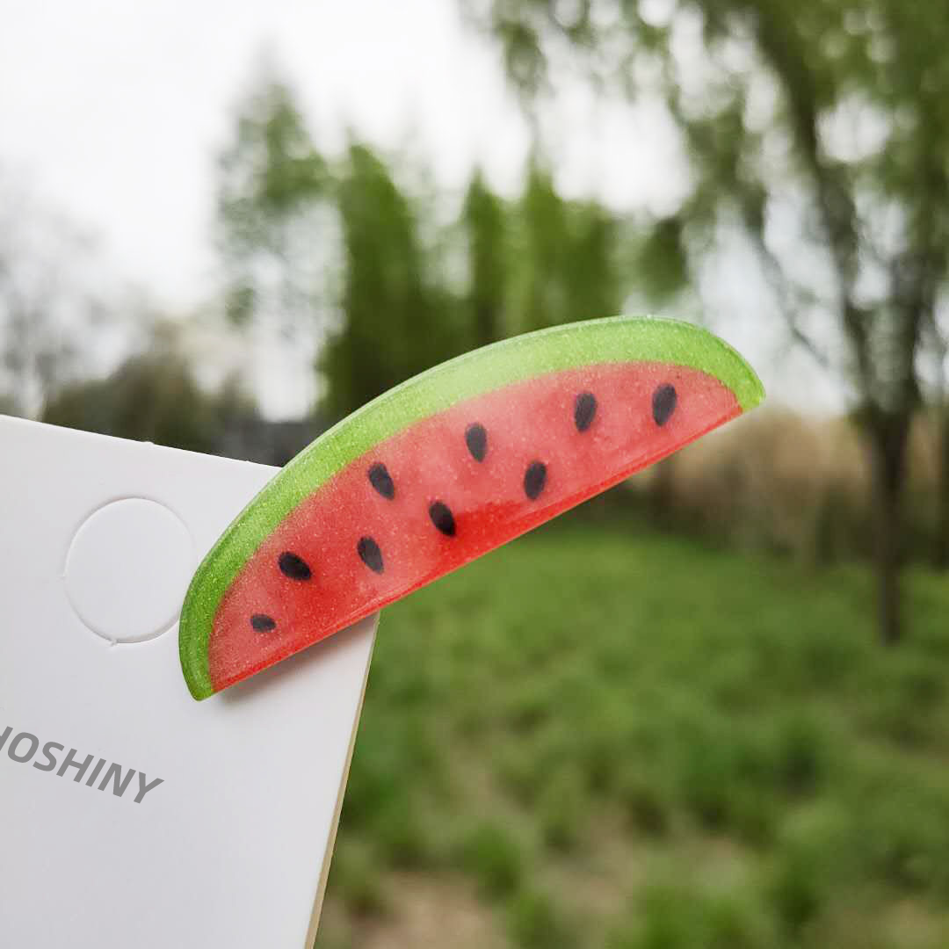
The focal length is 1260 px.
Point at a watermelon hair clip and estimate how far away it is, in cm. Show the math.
Position in the image: (450, 478)
Endpoints: (179, 626), (720, 341)
Apparent size = √((720 - 179)² + (626 - 341)²) = 611 px
Real size ≈ 5.9 cm
Distance from the camera = focal length · real size / apparent size = 1260 · 5.9 / 611 = 12.2 cm
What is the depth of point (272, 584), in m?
0.122
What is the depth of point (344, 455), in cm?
12.2
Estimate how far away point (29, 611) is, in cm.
12.4
